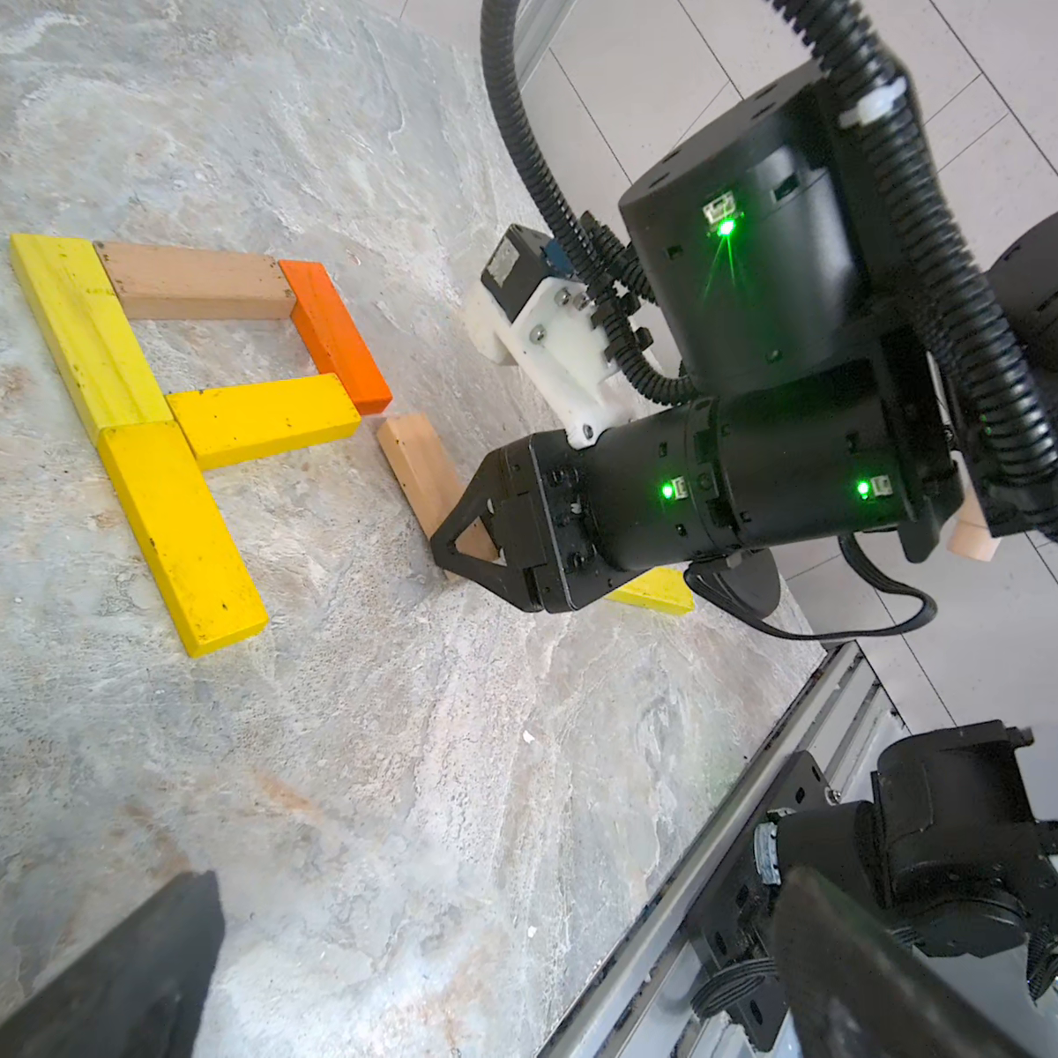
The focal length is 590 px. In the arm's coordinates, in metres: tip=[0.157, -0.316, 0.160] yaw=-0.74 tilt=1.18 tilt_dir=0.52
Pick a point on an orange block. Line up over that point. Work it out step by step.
Orange block: pixel (323, 321)
Spot straight below the gripper: (224, 943)
Offset right in the picture ≈ -0.022 m (as if seen from straight overhead; perspective puts the point's pixel right of the landing spot)
Offset up in the picture ≈ 0.273 m
Picture right, in the arm's axes = (cos(yaw), sin(yaw)) = (cos(-0.74), sin(-0.74)) = (0.738, -0.674)
Picture up, in the arm's axes = (-sin(yaw), cos(yaw)) = (0.674, 0.738)
Move = offset right × picture right + offset up × picture up = -0.022 × (0.738, -0.674) + 0.273 × (0.674, 0.738) = (0.168, 0.216) m
New position = tip + move = (0.157, -0.316) + (0.168, 0.216) = (0.325, -0.100) m
Length of the move = √(0.168² + 0.216²) = 0.274 m
Lined up already (within 0.02 m)? 0.274 ≥ 0.02, so no
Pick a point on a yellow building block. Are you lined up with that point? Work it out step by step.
Yellow building block: pixel (258, 420)
Spot straight below the gripper: (224, 943)
Offset right in the picture ≈ -0.038 m (as if seen from straight overhead; perspective puts the point's pixel right of the landing spot)
Offset up in the picture ≈ 0.191 m
Picture right, in the arm's axes = (cos(yaw), sin(yaw)) = (cos(-0.74), sin(-0.74)) = (0.738, -0.674)
Picture up, in the arm's axes = (-sin(yaw), cos(yaw)) = (0.674, 0.738)
Move = offset right × picture right + offset up × picture up = -0.038 × (0.738, -0.674) + 0.191 × (0.674, 0.738) = (0.101, 0.167) m
New position = tip + move = (0.157, -0.316) + (0.101, 0.167) = (0.258, -0.149) m
Length of the move = √(0.101² + 0.167²) = 0.195 m
Lined up (within 0.02 m)? 0.195 ≥ 0.02, so no
